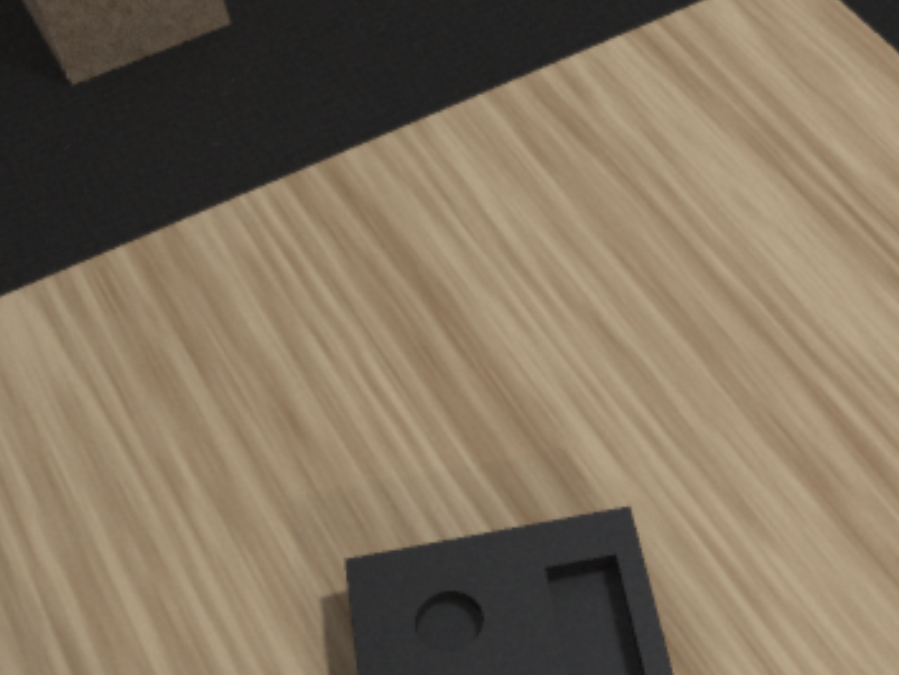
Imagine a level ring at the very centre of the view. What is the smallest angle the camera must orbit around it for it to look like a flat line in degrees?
50°.
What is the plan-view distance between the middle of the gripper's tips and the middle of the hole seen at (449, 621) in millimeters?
176 millimeters.
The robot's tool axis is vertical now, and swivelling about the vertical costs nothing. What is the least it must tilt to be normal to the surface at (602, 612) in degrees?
0°.
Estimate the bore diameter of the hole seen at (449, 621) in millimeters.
24 millimeters.
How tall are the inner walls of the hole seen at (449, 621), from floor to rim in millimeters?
7 millimeters.
